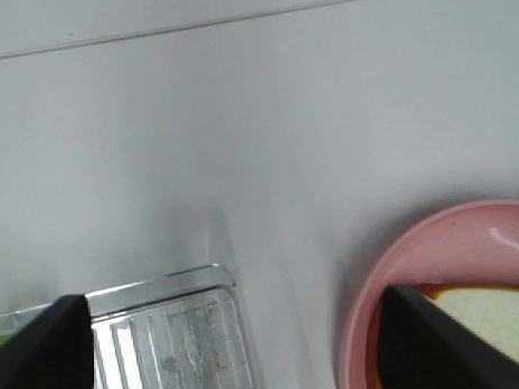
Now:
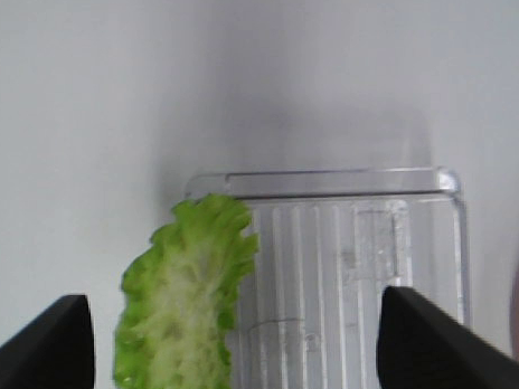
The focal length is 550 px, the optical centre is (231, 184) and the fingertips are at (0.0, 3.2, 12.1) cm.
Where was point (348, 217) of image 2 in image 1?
[161, 323]
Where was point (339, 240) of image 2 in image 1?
[157, 349]
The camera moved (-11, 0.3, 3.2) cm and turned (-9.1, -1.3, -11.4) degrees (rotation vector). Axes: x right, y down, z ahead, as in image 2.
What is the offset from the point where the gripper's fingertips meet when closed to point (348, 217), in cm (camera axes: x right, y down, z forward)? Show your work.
Match in image 1: (161, 323)
Lens distortion: small
Without the rotation = (161, 323) rotated by (9.1, 1.3, 11.4) degrees = (158, 218)
Disparity in x = 158 - 348 = -190 px
Pixels from centre = 158 - 231 = -73 px
Depth = (focal length · move right - pixels from centre · move ahead) / disparity = (550 · (-11) - (-73) · 3.2) / (-190) = (-6050 - (-233.6)) / (-190) = -5816.4 / (-190) = 30.6 cm
Right of the camera = (x - centre x) · depth / focal length = (348 - 231) · 30.6 / 550 = 6.5 cm
Down from the camera = (y - centre y) · depth / focal length = (217 - 184) · 30.6 / 550 = 1.8 cm
From the fingertips = (right, down, depth) - fingertips = (6.5, 1.8, 30.6) - (0.0, 3.2, 12.1) = (6.5, -1.4, 18.5) cm
Would the fingertips close on that exact spot? no
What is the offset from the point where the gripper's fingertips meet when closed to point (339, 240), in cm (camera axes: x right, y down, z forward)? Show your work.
Match in image 1: (157, 349)
Lens distortion: small
Without the rotation = (157, 349) rotated by (9.1, 1.3, 11.4) degrees = (150, 242)
Disparity in x = 150 - 339 = -189 px
Pixels from centre = 150 - 231 = -81 px
Depth = (focal length · move right - pixels from centre · move ahead) / disparity = (550 · (-11) - (-81) · 3.2) / (-189) = (-6050 - (-259.2)) / (-189) = -5790.8 / (-189) = 30.6 cm
Right of the camera = (x - centre x) · depth / focal length = (339 - 231) · 30.6 / 550 = 6.0 cm
Down from the camera = (y - centre y) · depth / focal length = (240 - 184) · 30.6 / 550 = 3.1 cm
From the fingertips = (right, down, depth) - fingertips = (6.0, 3.1, 30.6) - (0.0, 3.2, 12.1) = (6.0, -0.1, 18.5) cm
Would the fingertips close on that exact spot? no
